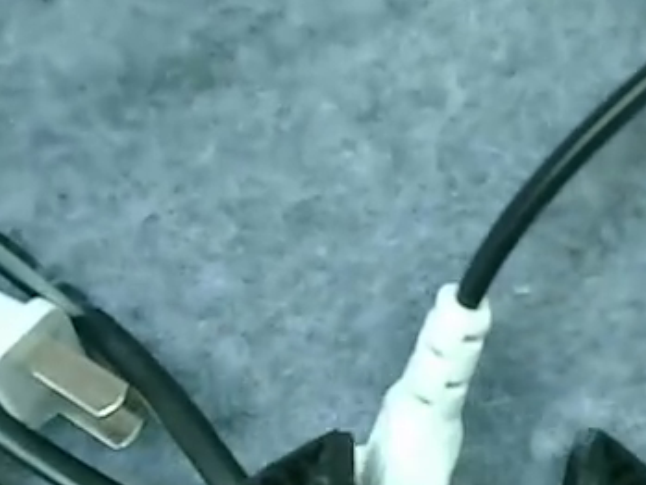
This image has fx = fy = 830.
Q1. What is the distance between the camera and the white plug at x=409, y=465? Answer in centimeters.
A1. About 12.4 centimeters

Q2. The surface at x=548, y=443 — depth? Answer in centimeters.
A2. About 12.8 centimeters

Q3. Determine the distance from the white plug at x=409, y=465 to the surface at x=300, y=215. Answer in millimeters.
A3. About 43 millimeters

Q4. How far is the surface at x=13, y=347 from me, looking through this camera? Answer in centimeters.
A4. About 13.7 centimeters

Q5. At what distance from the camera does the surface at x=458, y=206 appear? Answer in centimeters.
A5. About 12.5 centimeters

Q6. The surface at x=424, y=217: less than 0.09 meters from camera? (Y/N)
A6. N

